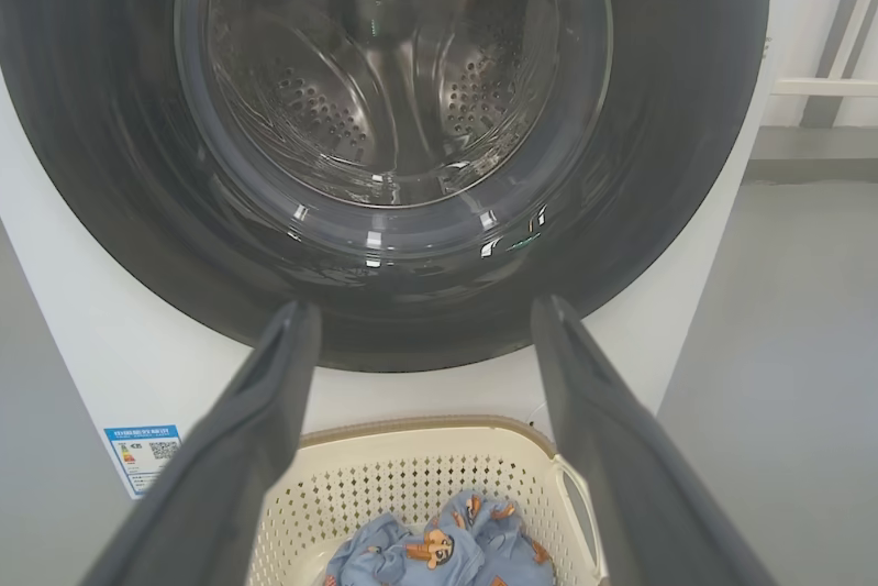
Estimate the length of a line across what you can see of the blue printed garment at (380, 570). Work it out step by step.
True size ≈ 13.0 cm
Edges: (325, 570), (478, 570)
Apparent size = 478 − 325 = 153 px
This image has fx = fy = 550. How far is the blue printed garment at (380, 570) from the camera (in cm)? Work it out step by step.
Depth = focal length × true size / apparent size = 550 × 13.0 / 153 = 46.7 cm
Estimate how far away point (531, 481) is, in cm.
51.5
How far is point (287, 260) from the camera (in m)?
0.415
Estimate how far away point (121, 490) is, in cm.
57.9
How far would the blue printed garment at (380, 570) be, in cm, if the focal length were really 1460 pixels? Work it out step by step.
Depth = focal length × true size / apparent size = 1460 × 13.0 / 153 = 124.1 cm
